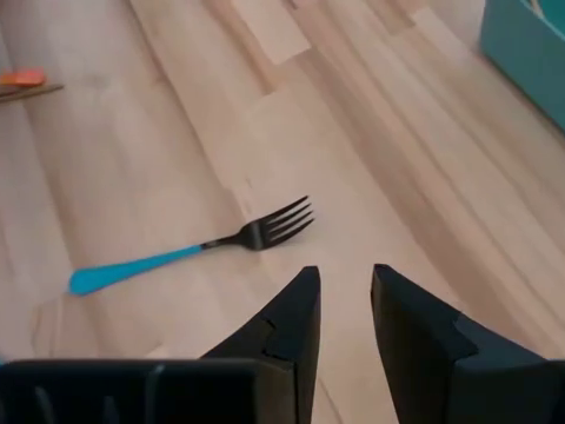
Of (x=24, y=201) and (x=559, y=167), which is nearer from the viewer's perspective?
(x=559, y=167)

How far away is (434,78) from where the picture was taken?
330 millimetres

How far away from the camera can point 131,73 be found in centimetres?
38.6

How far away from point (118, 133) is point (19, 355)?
0.642 feet

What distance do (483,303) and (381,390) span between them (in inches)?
3.70

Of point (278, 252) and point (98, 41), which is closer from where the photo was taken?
point (278, 252)

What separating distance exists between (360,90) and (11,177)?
32.5cm

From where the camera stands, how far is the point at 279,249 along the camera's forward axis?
0.977 feet

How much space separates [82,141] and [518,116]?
0.387 m

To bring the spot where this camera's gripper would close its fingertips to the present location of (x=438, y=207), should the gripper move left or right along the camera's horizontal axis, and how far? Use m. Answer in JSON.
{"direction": "right", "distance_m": 0.103}

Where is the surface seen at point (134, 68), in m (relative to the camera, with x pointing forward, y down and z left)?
(0.388, -0.141, 0.144)

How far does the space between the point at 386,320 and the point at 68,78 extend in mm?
418

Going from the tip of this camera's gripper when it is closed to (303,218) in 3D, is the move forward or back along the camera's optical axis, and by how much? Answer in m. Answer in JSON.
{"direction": "forward", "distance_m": 0.195}

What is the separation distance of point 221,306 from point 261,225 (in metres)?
0.068

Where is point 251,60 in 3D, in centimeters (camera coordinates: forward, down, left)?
(36.9, -14.5, 2.9)

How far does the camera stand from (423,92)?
327mm

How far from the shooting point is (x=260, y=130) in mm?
339

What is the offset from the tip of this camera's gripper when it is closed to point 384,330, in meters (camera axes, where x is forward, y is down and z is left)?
(-0.014, 0.011, -0.006)

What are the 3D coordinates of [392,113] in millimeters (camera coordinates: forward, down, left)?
(324, -85, -96)

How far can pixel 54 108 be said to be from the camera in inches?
15.13

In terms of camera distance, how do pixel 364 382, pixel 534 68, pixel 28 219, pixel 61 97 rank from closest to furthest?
pixel 364 382 → pixel 534 68 → pixel 28 219 → pixel 61 97

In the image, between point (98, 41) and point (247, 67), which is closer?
point (247, 67)

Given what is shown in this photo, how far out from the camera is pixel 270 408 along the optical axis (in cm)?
4.2

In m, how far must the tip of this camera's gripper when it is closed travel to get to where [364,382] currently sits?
0.180

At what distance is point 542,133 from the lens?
29.6 cm

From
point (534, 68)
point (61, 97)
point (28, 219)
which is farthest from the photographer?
point (61, 97)

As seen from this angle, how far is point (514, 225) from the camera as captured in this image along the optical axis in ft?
0.899
